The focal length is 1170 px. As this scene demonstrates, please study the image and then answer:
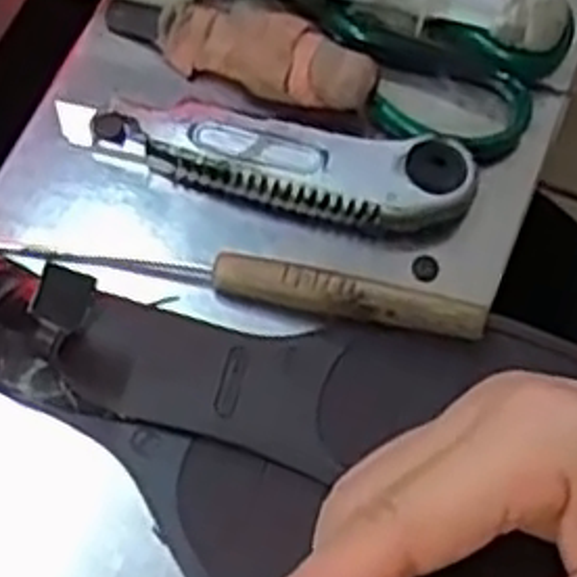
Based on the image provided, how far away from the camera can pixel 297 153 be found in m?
0.45

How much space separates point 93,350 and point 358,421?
9.7 centimetres

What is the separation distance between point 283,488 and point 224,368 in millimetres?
47

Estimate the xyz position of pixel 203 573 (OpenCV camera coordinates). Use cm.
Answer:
(-2.9, 9.7, 39.7)

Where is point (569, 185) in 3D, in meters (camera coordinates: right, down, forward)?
(0.338, -0.125, 1.429)

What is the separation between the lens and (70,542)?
39.9 centimetres

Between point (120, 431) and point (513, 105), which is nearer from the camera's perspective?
point (120, 431)

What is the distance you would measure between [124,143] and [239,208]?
5.2 cm

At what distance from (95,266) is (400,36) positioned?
0.16m

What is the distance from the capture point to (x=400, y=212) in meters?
0.45

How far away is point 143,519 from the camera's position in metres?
0.40

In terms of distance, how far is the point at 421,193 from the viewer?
0.45 metres

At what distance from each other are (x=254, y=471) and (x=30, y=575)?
3.29 inches

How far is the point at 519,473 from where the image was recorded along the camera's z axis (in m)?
0.25

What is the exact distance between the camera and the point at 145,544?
0.40 meters

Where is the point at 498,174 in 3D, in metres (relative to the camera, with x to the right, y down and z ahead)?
(0.084, -0.046, 0.475)

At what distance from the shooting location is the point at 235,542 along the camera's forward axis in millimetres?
401

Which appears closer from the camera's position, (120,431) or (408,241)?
(120,431)

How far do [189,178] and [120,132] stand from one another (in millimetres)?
33

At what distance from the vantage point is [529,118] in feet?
1.59
